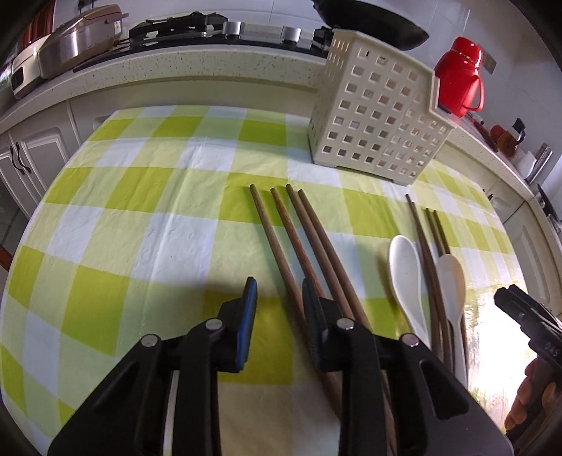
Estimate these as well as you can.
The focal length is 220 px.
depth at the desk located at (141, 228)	14.6 centimeters.
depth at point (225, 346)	7.1 centimeters.
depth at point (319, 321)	8.2 centimeters.
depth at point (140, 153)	19.5 centimeters.
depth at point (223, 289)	13.4 centimeters.
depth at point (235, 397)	9.6 centimeters.
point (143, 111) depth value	25.3 centimeters.
